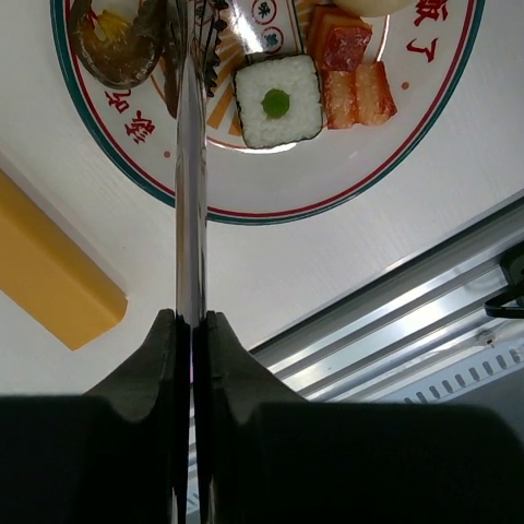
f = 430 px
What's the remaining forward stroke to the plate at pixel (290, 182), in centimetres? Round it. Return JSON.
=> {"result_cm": 12}
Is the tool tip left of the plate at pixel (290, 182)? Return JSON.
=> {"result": true}
